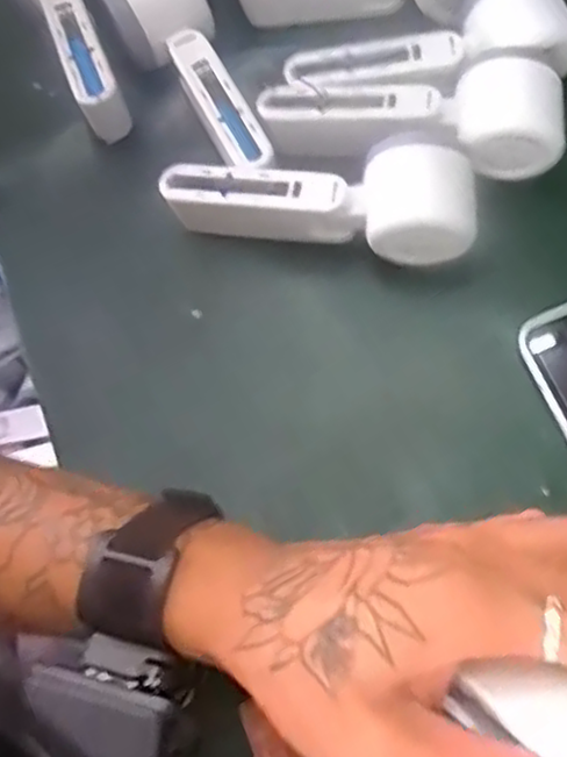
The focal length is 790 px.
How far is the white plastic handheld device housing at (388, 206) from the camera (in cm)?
43.0
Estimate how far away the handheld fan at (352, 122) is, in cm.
44.1
